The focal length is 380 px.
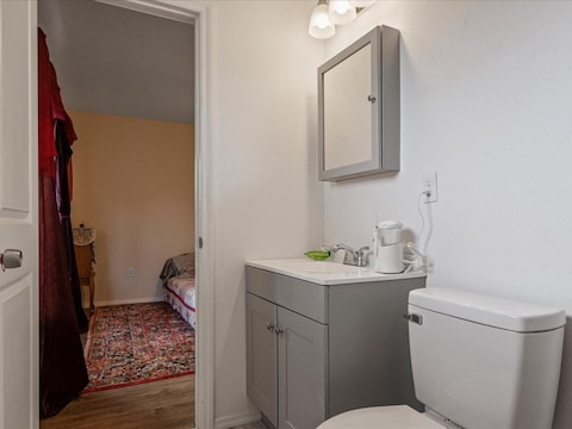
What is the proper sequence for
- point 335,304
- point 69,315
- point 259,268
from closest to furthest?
point 335,304 < point 259,268 < point 69,315

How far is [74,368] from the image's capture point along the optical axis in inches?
87.6

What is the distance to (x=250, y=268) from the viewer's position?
75.2 inches

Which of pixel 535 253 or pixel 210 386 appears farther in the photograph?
pixel 210 386

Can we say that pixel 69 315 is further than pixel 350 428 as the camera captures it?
Yes

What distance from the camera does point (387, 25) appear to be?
169cm

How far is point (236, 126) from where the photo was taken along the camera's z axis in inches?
77.1

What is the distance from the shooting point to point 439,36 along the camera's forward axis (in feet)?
4.71

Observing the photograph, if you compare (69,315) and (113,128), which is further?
(113,128)

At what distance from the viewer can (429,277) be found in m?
1.45

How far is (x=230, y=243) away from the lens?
194 centimetres

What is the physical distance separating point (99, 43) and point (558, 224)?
3.08 m

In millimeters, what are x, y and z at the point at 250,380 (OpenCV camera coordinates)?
(-172, 825, 1917)

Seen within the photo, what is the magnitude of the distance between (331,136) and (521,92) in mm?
947

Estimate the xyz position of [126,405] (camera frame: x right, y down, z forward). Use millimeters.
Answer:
(-864, 1043, 2138)

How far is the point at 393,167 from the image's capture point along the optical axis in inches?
63.4

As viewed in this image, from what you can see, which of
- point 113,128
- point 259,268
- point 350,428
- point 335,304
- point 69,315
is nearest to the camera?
point 350,428

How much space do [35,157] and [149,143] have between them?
3.67 meters

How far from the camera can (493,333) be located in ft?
3.17

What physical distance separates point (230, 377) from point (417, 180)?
51.7 inches

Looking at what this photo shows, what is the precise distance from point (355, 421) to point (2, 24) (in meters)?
1.42

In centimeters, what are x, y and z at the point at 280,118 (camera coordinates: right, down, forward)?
(-3, -51, 206)

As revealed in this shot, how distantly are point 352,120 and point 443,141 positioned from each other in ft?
1.66
